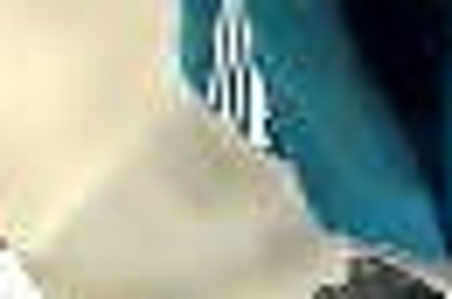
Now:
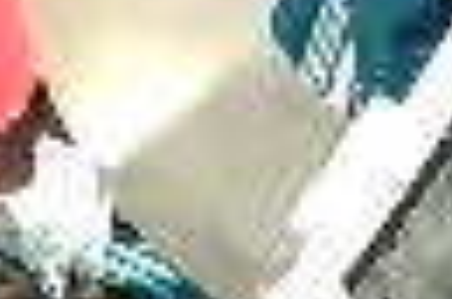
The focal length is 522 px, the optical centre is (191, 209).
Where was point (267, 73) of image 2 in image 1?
[189, 128]
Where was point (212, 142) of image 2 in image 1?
[136, 218]
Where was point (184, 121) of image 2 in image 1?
[107, 199]
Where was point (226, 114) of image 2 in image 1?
[149, 184]
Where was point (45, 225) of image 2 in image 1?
out of view
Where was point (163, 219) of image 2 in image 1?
out of view
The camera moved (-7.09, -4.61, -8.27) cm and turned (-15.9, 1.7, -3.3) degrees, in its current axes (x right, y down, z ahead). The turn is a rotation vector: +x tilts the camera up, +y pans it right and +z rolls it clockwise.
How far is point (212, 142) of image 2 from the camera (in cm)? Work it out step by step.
Match in image 1: (136, 218)
Lens distortion: small
Corrected for the turn = (136, 218) rotated by (15.9, -1.7, 3.3) degrees = (122, 66)
Disparity in x = 122 - 212 = -90 px
Pixels from centre = 122 - 191 = -69 px
Depth = (focal length * move right - pixels from centre * move ahead) / disparity = (522 * (-7.09) - (-69) * (-8.27)) / (-90) = (-3700.98 - 570.63) / (-90) = -4271.61 / (-90) = 47.5 cm
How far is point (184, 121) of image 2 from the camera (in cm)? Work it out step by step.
Match in image 1: (107, 199)
Lens distortion: small
Corrected for the turn = (107, 199) rotated by (15.9, -1.7, 3.3) degrees = (92, 43)
Disparity in x = 92 - 184 = -92 px
Pixels from centre = 92 - 191 = -99 px
Depth = (focal length * move right - pixels from centre * move ahead) / disparity = (522 * (-7.09) - (-99) * (-8.27)) / (-92) = (-3700.98 - 818.73) / (-92) = -4519.71 / (-92) = 49.1 cm
